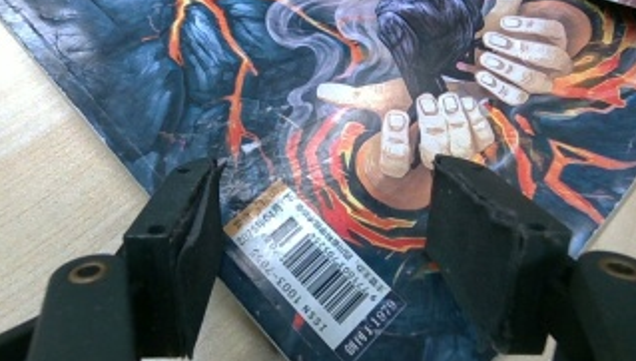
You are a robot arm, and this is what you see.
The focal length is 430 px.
the spot at pixel x=389, y=36 distance from viewpoint:
14.0 cm.
3D distance between the spot at pixel x=365, y=240 and the spot at pixel x=319, y=52:
6.2 cm.
viewer distance to the spot at pixel x=365, y=240:
11.0 cm.
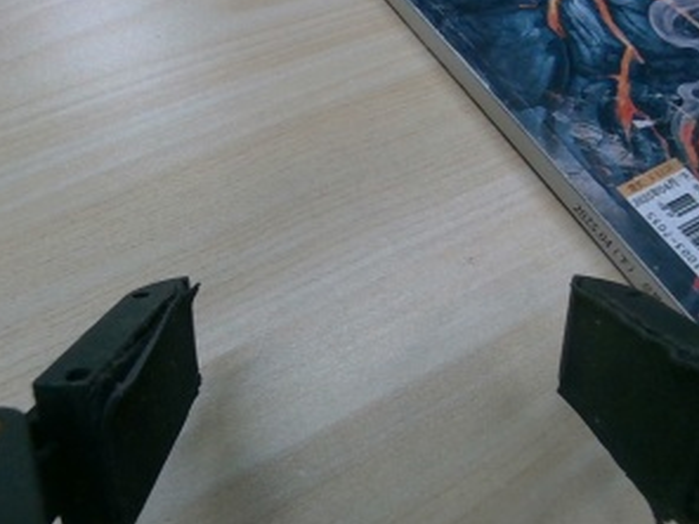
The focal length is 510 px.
the spot at pixel x=246, y=60 distance from viewpoint:
15.8 cm.
3D distance between the spot at pixel x=284, y=315 and the spot at pixel x=246, y=60:
8.6 cm.
viewer distance to the spot at pixel x=546, y=213:
13.6 cm.
